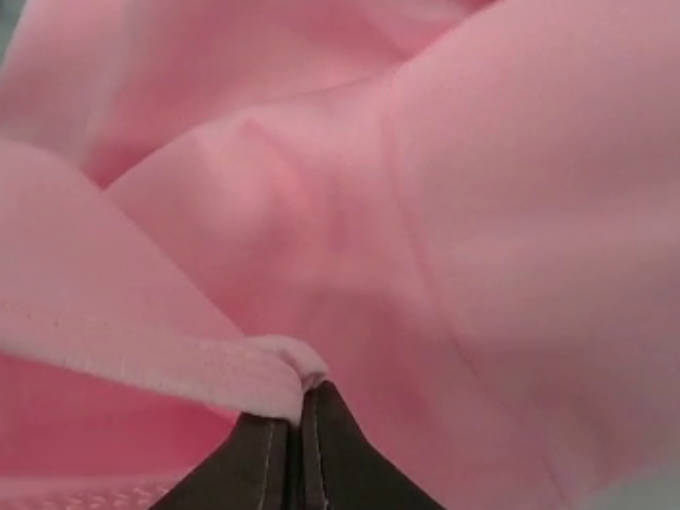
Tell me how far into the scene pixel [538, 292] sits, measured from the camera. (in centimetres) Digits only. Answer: 15.6
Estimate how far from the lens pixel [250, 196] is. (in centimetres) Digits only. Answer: 18.9
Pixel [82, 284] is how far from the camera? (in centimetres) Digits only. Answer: 13.4
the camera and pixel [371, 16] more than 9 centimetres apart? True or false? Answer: True.
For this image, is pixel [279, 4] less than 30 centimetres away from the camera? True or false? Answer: True.
